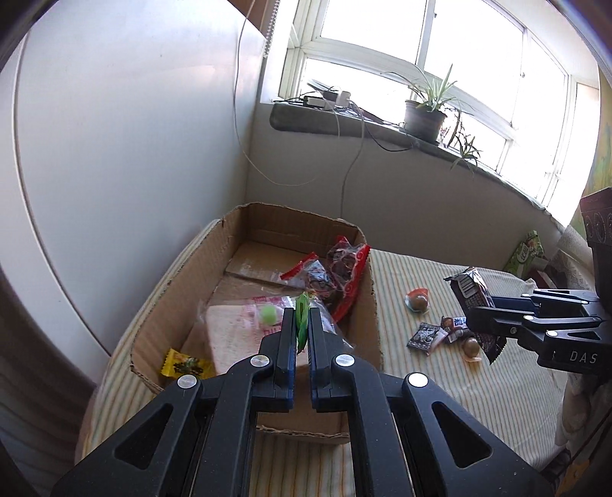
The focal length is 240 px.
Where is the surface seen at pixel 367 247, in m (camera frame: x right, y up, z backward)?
(0.067, 0.006, -0.233)

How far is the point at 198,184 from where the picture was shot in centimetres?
36.0

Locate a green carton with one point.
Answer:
(526,254)

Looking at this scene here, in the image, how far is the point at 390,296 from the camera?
303 millimetres

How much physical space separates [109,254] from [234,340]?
14.8cm

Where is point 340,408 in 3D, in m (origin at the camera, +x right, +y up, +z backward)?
(0.013, -0.052, -0.066)

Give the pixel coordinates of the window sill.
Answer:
[306, 118]

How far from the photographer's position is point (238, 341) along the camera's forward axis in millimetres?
169

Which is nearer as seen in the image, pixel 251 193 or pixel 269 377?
pixel 269 377

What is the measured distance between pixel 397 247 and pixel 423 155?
1.068ft

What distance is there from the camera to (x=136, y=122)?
16.2 cm

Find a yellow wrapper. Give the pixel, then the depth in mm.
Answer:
(187,367), 162 mm

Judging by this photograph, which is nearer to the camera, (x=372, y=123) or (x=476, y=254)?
(x=372, y=123)

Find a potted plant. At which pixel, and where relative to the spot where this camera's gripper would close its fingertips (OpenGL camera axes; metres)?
(425,118), offset (0.373, 0.442, -0.422)

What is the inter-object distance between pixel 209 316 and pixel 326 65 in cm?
142.4

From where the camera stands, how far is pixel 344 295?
24.2 centimetres

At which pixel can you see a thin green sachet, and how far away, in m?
[301,321], 0.108 m

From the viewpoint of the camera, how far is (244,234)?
12.90 inches

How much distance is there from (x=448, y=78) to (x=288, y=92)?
881mm

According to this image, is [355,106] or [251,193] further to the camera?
[251,193]

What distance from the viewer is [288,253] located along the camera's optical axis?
332mm

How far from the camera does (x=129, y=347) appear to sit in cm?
17.1
